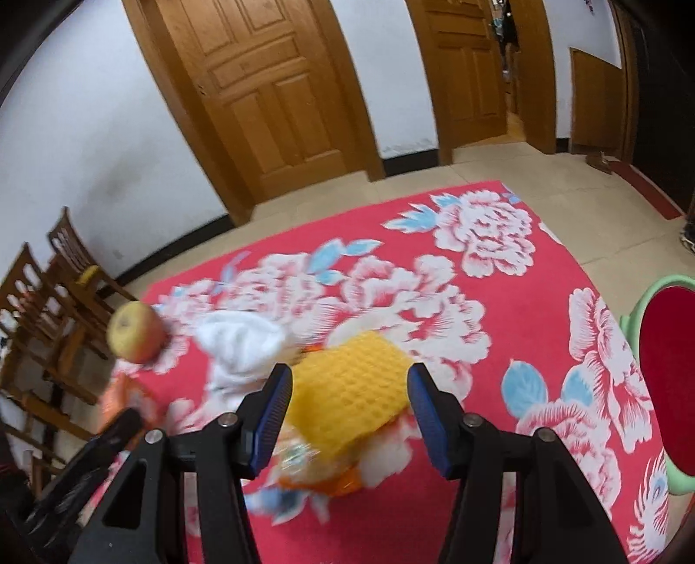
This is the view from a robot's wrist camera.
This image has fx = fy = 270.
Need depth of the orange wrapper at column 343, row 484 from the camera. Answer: Somewhere near 0.118 meters.
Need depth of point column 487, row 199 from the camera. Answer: Somewhere near 0.253 meters.
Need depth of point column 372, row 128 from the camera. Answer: Somewhere near 1.209 meters.
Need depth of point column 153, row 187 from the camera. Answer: Somewhere near 1.236 meters.
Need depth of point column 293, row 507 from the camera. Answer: Somewhere near 0.125 meters.
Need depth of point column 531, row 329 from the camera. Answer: Somewhere near 0.155 meters.
